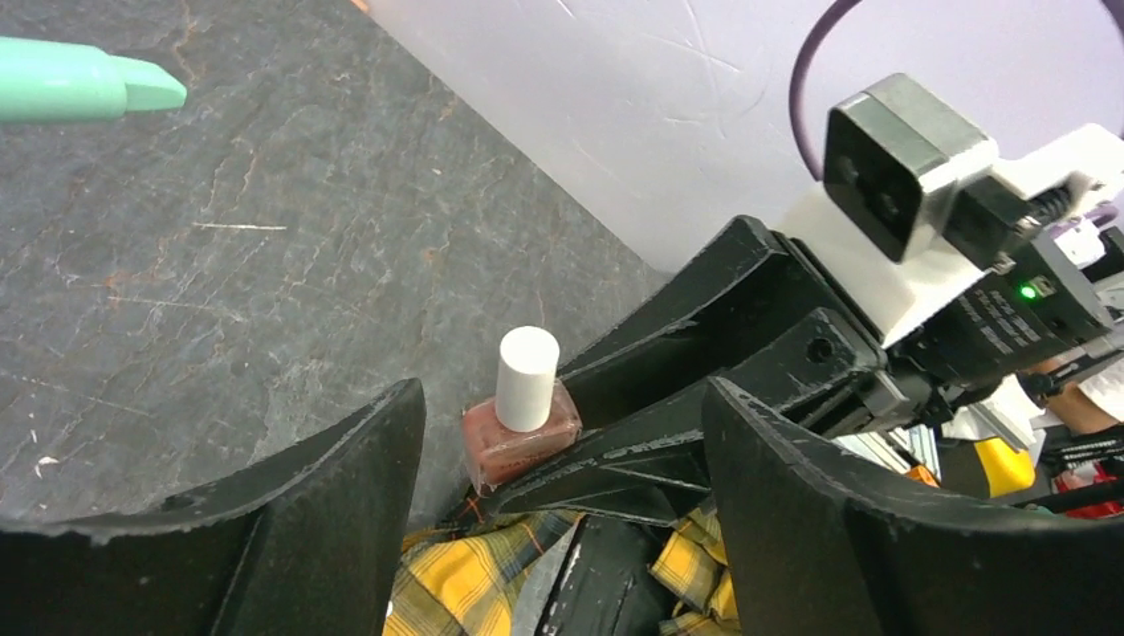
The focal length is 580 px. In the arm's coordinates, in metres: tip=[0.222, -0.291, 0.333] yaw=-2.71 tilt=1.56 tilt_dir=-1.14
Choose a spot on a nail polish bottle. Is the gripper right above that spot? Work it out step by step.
Nail polish bottle: at (521, 424)
Going straight down, the gripper lands at: (530, 419)
Offset right in the image ≈ 0.001 m
Offset up in the image ≈ 0.002 m
Image right, in the arm's axes = (cos(yaw), sin(yaw)) = (cos(-2.71), sin(-2.71)) = (-0.908, -0.418)
Image up, in the arm's axes = (-sin(yaw), cos(yaw)) = (0.418, -0.908)
Move = offset right · image right + offset up · image up = 0.001 · (-0.908, -0.418) + 0.002 · (0.418, -0.908) = (0.000, -0.002) m
New position = tip + move = (0.222, -0.291) + (0.000, -0.002) = (0.222, -0.293) m
Distance to move = √(0.000² + (-0.002)²) = 0.002 m
Lined up (within 0.02 m)? 0.002 < 0.02, so yes
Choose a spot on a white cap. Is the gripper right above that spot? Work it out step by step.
White cap: at (528, 345)
Going straight down, the gripper lands at: (530, 419)
Offset right in the image ≈ -0.011 m
Offset up in the image ≈ 0.010 m
Image right, in the arm's axes = (cos(yaw), sin(yaw)) = (cos(-2.71), sin(-2.71)) = (-0.908, -0.418)
Image up, in the arm's axes = (-sin(yaw), cos(yaw)) = (0.418, -0.908)
Move = offset right · image right + offset up · image up = -0.011 · (-0.908, -0.418) + 0.010 · (0.418, -0.908) = (0.014, -0.004) m
New position = tip + move = (0.222, -0.291) + (0.014, -0.004) = (0.236, -0.295) m
Distance to move = √(0.014² + (-0.004)²) = 0.015 m
Lined up (within 0.02 m)? 0.015 < 0.02, so yes
